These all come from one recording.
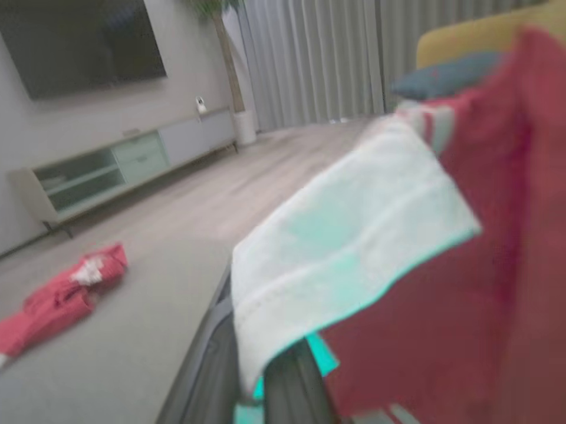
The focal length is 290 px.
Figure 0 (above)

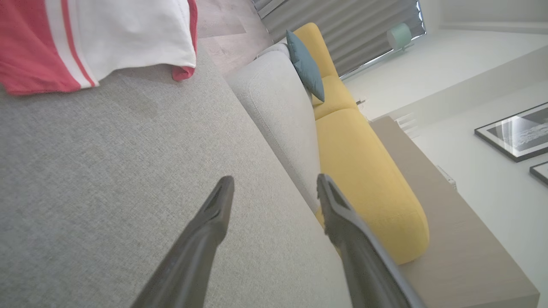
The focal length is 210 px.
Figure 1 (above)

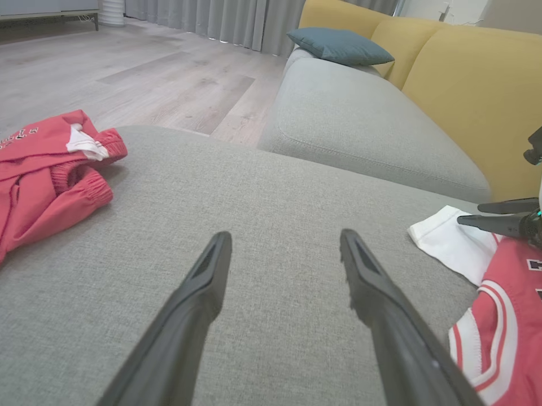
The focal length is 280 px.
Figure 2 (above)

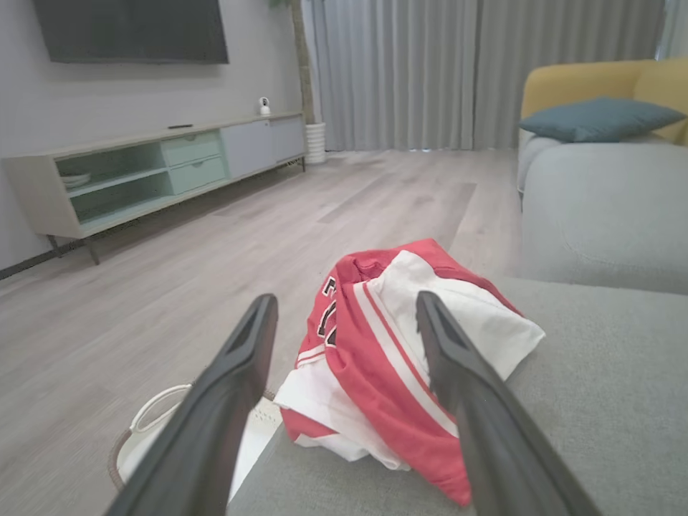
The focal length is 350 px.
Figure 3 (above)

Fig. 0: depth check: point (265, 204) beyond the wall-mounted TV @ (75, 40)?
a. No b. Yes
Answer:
a
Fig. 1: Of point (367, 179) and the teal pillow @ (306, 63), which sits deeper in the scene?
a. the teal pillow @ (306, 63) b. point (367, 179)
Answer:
a
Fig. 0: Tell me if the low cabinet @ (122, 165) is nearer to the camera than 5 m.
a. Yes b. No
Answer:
a
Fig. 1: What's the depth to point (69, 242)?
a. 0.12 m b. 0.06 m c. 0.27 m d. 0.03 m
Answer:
a
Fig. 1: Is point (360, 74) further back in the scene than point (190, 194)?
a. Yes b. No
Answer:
a
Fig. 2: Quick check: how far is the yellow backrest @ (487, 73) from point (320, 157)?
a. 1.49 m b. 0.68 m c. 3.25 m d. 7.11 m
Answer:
b
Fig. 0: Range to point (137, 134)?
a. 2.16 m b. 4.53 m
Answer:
a
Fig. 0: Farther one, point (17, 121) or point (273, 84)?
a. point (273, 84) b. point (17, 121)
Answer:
a
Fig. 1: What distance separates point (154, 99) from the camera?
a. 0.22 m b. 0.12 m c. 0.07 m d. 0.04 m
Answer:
a
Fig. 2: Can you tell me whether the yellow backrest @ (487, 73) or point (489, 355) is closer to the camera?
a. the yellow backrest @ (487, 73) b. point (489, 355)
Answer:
b
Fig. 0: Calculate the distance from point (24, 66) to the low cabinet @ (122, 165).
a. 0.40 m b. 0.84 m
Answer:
b
